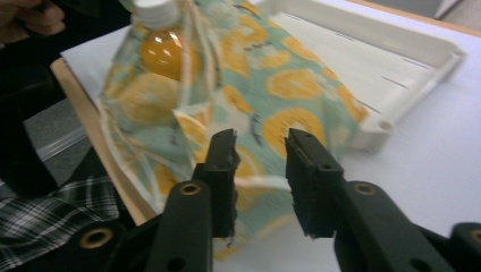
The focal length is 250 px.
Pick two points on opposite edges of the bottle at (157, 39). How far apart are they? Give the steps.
Actual size ≈ 3.2 cm
Endpoints: (143, 41), (182, 37)
Size in the image = √((182 − 143)² + (41 − 37)²) = 39 px
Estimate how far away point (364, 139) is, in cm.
25.2
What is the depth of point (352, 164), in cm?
26.0
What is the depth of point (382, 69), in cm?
35.1
